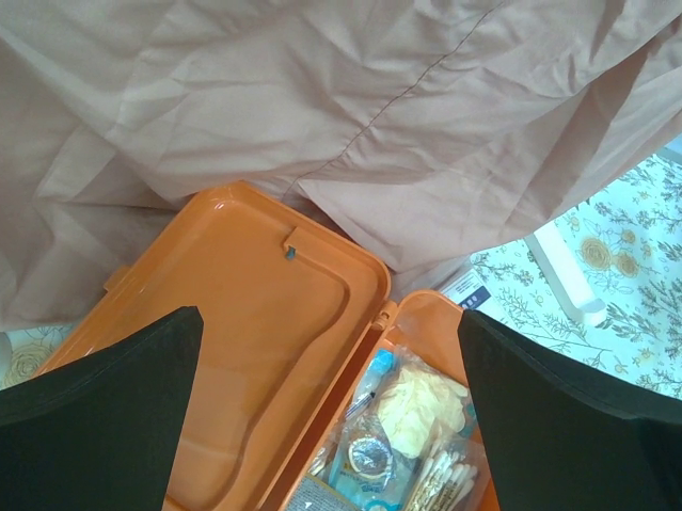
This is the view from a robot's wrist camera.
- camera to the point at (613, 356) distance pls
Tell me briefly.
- The z-distance from the camera to the point at (613, 356) is 47.4cm.
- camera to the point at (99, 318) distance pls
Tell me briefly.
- The point at (99, 318) is at a depth of 29.6cm.
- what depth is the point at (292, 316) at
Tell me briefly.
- In this image, the depth of the point at (292, 316) is roughly 31.9cm.
